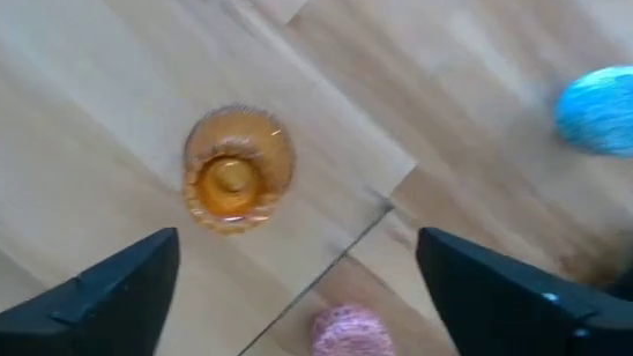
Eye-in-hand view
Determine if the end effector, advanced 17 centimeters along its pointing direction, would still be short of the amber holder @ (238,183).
no
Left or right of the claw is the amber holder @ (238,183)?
Left, as far as I can tell.
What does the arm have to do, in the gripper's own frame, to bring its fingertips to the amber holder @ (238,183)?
You'd move 3.0 centimeters to the left, 2.8 centimeters down and 11.6 centimeters forward.
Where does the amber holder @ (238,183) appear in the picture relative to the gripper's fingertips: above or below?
The amber holder @ (238,183) appears above the gripper's fingertips in the picture.
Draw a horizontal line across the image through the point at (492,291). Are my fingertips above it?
Yes.
